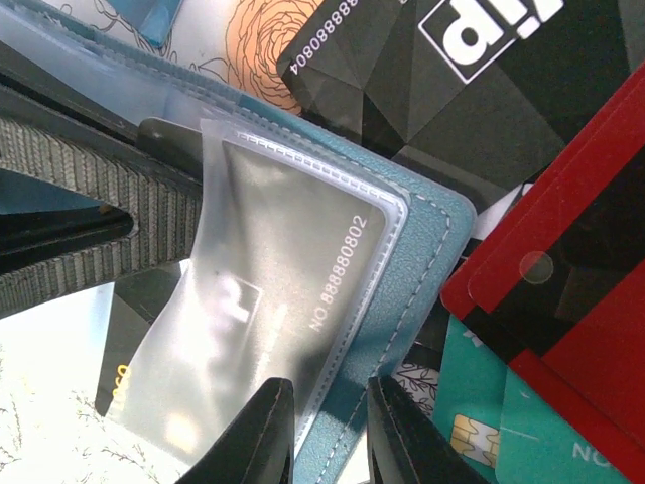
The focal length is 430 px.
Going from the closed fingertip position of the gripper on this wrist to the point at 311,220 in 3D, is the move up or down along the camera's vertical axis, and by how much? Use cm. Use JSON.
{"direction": "up", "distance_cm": 3.9}

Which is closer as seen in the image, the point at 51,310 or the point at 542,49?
the point at 542,49

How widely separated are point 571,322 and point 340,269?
0.04 meters

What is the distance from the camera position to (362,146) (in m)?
0.09

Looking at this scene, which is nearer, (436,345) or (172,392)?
(436,345)

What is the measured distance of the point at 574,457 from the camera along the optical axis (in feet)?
0.24

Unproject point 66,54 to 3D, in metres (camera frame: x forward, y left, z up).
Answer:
(0.123, 0.073, 0.053)

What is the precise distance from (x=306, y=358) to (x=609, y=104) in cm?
7.2

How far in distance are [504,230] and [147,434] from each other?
0.11 meters

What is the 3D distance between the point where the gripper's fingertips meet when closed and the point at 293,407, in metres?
0.01

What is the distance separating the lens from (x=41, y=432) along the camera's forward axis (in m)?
0.18

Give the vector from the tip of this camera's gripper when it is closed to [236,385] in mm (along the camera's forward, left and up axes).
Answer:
(7, 23, 1)

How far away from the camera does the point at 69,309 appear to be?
6.21 inches

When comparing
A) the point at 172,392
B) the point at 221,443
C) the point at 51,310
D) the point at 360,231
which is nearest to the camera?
the point at 221,443

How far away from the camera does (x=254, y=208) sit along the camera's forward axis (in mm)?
91

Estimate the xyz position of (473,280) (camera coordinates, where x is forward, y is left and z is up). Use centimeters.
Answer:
(7.8, -2.7, -0.7)

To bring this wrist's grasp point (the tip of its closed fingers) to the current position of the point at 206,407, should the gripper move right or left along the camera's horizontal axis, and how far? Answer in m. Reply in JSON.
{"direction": "left", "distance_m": 0.032}

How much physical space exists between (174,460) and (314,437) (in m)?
0.04

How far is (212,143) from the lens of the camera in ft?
0.30

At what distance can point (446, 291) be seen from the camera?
8.1 cm

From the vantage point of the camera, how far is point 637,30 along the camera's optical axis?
6.3 cm

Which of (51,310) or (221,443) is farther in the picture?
(51,310)

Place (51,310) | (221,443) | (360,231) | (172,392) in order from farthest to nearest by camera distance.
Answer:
1. (51,310)
2. (172,392)
3. (360,231)
4. (221,443)

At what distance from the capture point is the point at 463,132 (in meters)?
0.08

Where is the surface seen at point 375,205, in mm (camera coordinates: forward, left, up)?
(82, -10, 7)

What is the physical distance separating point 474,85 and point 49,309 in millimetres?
167
